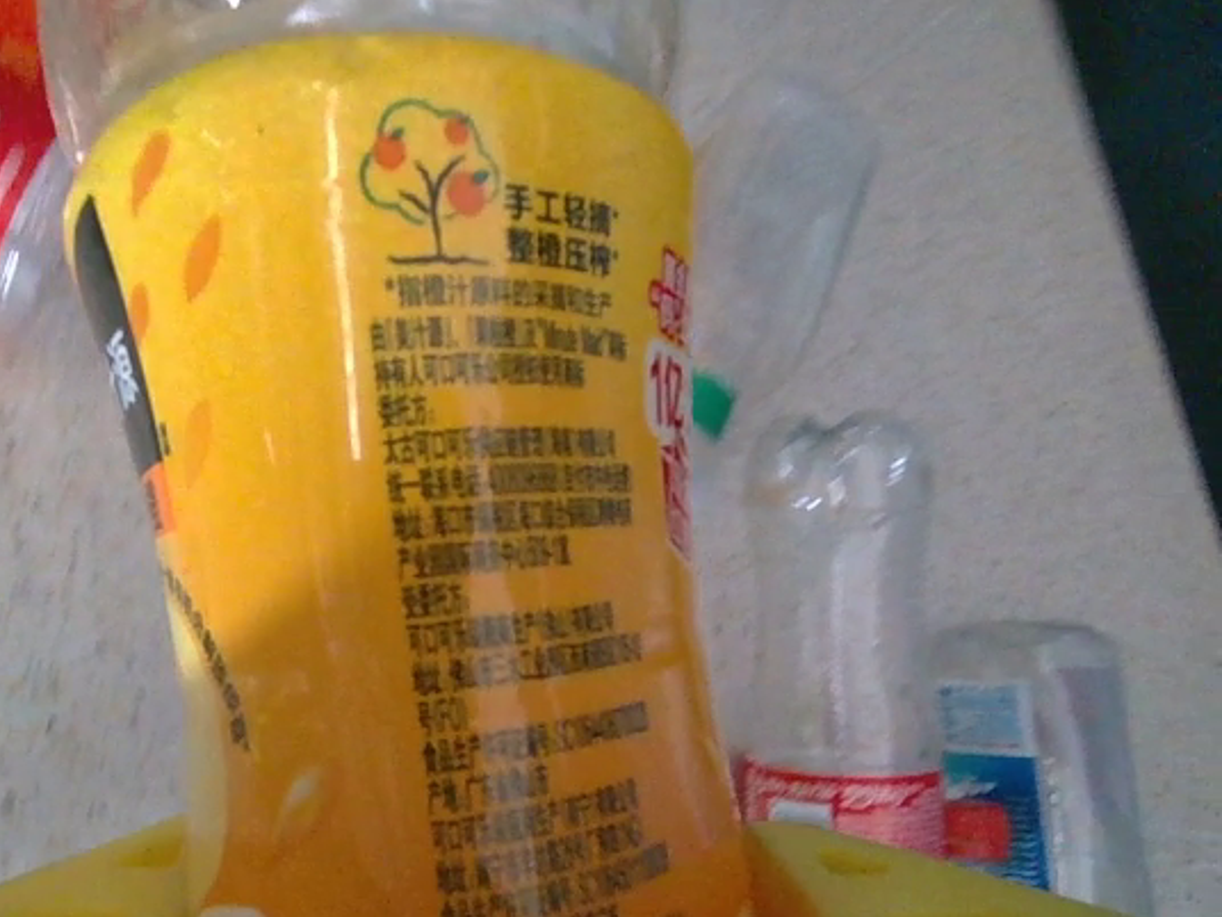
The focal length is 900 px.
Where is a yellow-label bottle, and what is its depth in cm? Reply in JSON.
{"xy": [384, 263], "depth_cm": 6.3}
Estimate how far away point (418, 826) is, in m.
0.061
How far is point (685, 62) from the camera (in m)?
0.369
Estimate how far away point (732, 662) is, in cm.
32.6
